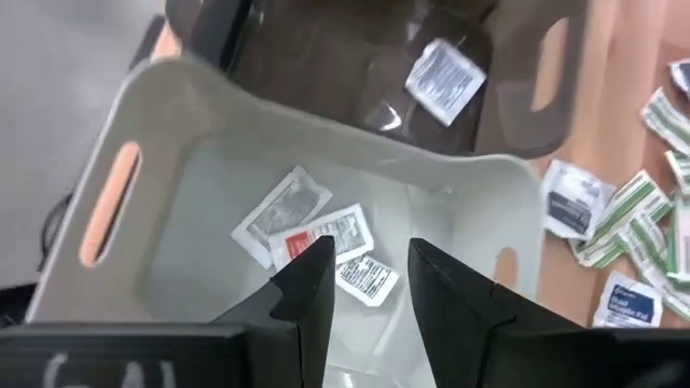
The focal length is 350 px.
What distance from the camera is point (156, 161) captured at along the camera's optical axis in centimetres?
18.1

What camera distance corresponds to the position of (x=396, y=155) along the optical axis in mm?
190

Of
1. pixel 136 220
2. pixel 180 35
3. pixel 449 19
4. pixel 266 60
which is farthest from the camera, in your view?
pixel 449 19

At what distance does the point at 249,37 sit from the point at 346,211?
13.4 cm

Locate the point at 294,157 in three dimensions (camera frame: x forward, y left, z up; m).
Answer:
(0.223, 0.033, 0.025)

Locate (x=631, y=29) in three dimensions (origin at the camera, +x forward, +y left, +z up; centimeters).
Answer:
(28.2, -23.2, 13.7)

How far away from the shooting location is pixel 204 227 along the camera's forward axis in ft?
0.696

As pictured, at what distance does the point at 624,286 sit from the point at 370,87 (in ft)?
0.749

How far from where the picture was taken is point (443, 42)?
0.814 ft

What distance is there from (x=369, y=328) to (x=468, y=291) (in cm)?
16.0

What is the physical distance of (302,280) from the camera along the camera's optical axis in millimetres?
75

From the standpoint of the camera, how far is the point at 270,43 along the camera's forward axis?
23.6 centimetres

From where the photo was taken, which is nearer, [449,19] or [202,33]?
[202,33]

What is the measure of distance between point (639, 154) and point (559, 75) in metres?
0.144

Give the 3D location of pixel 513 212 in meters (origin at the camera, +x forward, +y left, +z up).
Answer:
(0.172, -0.083, -0.008)

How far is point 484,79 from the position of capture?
25.4 centimetres

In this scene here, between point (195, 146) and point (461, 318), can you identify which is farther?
point (195, 146)

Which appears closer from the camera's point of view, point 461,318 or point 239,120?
point 461,318

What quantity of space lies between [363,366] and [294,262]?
0.512 ft

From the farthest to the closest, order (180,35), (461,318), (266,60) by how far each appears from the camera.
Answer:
(266,60), (180,35), (461,318)

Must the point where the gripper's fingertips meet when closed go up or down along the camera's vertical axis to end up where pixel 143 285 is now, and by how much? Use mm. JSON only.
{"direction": "down", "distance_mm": 30}

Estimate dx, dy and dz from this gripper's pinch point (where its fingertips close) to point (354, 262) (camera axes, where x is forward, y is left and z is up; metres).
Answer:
(0.111, 0.006, -0.022)

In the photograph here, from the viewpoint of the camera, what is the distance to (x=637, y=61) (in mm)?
278

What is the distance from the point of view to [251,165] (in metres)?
0.220

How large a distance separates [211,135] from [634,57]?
0.330 meters

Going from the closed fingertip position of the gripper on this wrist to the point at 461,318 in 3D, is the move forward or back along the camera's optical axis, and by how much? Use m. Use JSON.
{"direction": "back", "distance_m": 0.039}

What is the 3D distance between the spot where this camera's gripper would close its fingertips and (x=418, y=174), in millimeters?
108
